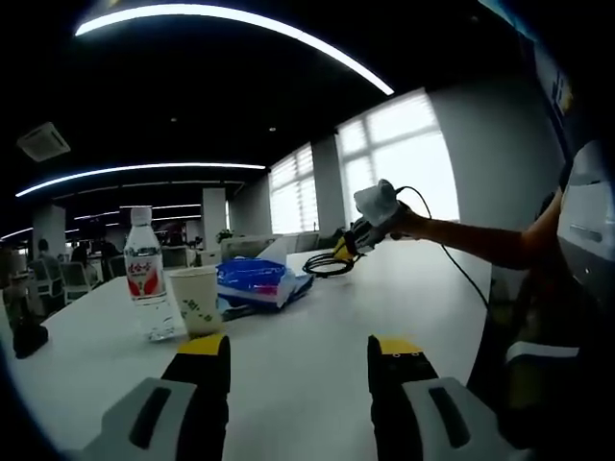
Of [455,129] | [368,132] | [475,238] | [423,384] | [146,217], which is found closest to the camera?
[423,384]

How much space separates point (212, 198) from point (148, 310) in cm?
565.8

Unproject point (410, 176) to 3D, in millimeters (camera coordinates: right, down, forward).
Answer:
(1385, -860, 2326)

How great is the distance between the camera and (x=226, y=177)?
4.989 metres

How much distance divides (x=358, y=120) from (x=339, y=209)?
1.600 metres

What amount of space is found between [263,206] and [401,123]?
3.902 m

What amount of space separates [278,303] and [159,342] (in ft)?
0.646

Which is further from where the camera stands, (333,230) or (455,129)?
(333,230)

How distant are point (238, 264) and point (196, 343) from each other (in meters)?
0.275

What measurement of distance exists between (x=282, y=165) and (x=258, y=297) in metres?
4.824

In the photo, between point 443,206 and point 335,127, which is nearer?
point 443,206

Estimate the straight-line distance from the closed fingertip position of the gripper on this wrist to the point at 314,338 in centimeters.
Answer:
12.6

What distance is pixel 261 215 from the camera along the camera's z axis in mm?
5286

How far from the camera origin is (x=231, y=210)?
5935mm

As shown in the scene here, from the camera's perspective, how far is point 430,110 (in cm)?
189.1

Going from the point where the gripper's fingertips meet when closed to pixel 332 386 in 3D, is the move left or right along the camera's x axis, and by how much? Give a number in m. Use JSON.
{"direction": "right", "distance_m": 0.025}

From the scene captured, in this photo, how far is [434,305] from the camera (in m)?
0.263

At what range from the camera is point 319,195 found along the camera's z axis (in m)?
3.705

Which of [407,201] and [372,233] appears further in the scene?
[407,201]

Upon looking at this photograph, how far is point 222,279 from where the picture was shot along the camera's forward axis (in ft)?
1.140

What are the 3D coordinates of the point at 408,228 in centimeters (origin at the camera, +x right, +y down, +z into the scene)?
(19.6, -2.6, 35.2)

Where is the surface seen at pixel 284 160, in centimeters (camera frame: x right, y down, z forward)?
(-49.8, -195.1, 464.2)

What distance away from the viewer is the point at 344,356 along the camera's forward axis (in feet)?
0.599

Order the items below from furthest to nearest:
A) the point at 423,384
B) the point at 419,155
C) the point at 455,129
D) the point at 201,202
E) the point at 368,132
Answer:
the point at 201,202, the point at 368,132, the point at 419,155, the point at 455,129, the point at 423,384

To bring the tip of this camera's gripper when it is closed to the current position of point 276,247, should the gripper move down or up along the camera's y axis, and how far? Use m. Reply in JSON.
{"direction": "up", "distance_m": 0.040}

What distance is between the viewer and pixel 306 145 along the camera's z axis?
4.008m

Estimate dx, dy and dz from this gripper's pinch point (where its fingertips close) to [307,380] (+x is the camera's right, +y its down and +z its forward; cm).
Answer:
(0.4, 7.2, 2.5)
